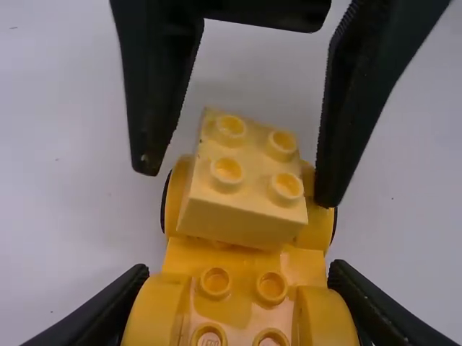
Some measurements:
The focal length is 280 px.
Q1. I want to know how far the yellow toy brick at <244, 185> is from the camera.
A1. 7.5cm

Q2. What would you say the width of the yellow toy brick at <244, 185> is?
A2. 3.1cm

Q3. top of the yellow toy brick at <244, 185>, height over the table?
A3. 5.1cm

